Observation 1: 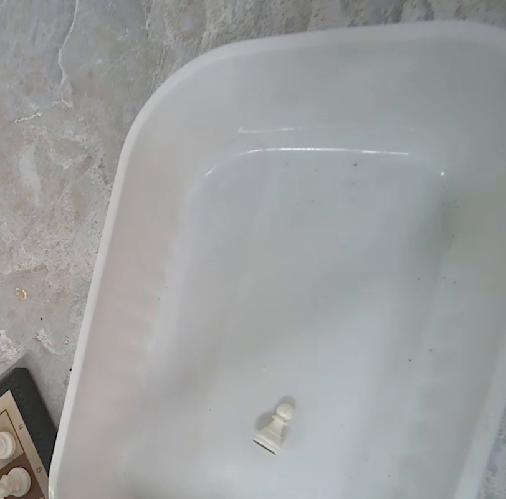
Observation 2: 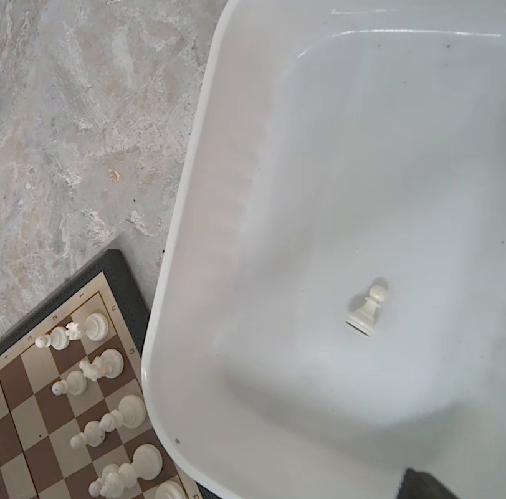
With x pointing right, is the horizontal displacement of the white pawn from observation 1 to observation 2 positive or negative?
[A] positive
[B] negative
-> A
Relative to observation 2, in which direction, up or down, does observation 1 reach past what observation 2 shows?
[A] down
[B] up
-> B
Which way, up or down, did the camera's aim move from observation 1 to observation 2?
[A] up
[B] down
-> B
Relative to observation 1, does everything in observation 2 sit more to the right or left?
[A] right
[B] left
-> A
